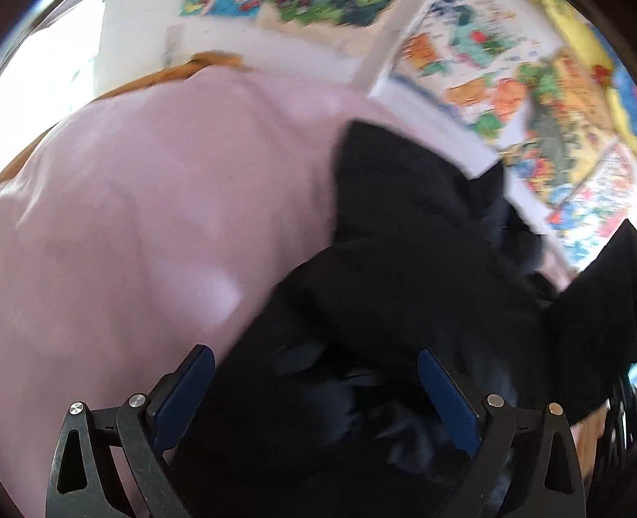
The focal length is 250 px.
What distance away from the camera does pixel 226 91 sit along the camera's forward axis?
0.678ft

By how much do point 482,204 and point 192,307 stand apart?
343 mm

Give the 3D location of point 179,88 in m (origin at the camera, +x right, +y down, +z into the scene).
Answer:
(-0.135, -0.172, 0.180)

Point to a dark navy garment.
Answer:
(402, 246)

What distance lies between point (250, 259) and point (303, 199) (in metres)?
0.073

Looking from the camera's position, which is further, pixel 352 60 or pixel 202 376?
pixel 352 60

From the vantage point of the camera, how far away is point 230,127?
6.88 inches

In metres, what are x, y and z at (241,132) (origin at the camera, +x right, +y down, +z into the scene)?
(-0.062, -0.103, 0.180)

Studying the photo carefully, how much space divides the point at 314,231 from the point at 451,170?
0.231 meters

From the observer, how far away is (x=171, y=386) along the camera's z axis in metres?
0.069

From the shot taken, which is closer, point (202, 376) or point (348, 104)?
point (202, 376)

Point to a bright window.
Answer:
(44, 67)

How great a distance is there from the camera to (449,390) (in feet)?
0.246

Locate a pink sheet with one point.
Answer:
(137,205)

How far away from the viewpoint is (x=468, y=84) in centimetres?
33.8

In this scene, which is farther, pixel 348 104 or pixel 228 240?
pixel 348 104

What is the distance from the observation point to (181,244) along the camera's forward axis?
0.381 ft

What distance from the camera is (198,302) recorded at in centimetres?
11.1

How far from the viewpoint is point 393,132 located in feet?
0.877

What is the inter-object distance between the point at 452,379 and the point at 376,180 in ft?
0.597
